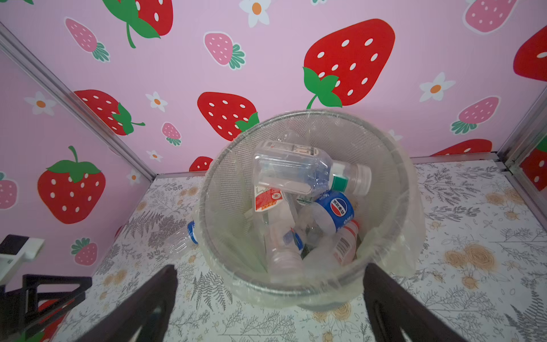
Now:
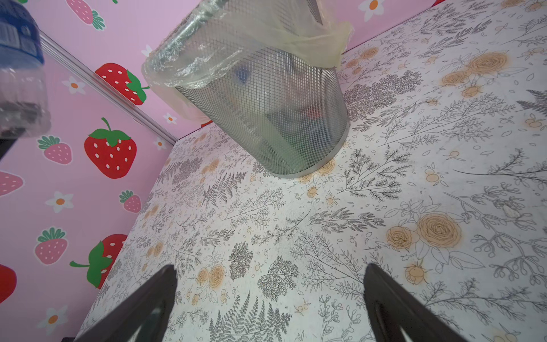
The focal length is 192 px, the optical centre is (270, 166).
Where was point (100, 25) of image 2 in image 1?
[103, 57]
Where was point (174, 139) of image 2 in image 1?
[153, 175]
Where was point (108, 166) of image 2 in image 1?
[64, 208]
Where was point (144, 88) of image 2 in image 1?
[133, 123]
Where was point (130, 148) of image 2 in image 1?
[97, 184]
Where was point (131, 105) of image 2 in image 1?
[109, 133]
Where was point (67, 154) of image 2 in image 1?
[10, 195]
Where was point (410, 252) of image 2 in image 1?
out of view
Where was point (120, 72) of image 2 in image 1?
[108, 102]
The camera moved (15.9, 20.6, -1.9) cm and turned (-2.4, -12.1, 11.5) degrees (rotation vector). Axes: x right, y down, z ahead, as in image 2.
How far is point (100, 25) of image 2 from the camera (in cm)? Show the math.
In image 1: (103, 57)
Lens distortion: small, but non-square pixels can throw off triangulation
Depth by eye ~ 60.3 cm
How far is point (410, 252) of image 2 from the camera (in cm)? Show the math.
In image 1: out of view, so can't triangulate
Depth by eye ~ 22.9 cm
